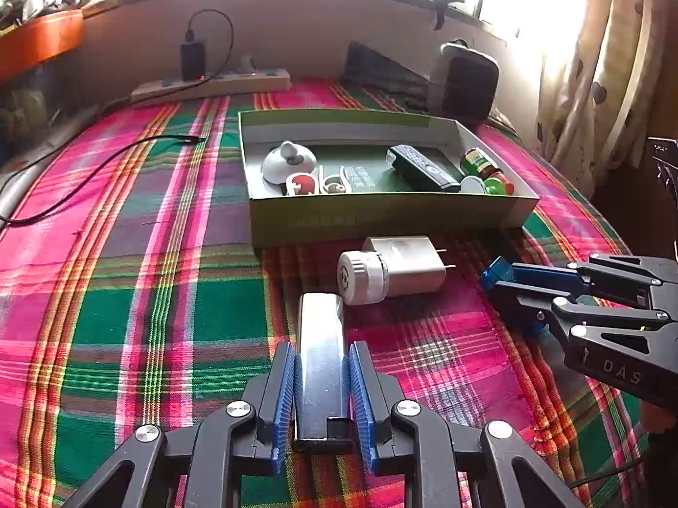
**In the camera view, does sliding the white round gadget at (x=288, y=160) toward the black remote mean moving it left or right?
A) left
B) right**
B

**If a box is put right beside the white charger plug on its right-hand side in the picture, is it horizontally closer to the white round gadget than the white charger plug is?
A) no
B) yes**
A

**If a level laser beam moves upward across the image from its bottom, which of the white charger plug or the black remote does it cross first?
A) the white charger plug
B) the black remote**
A

**For a time-of-flight sensor at the lens, would the white charger plug or the black remote return its echo earlier? Select the black remote or the white charger plug.
A) the black remote
B) the white charger plug**
B

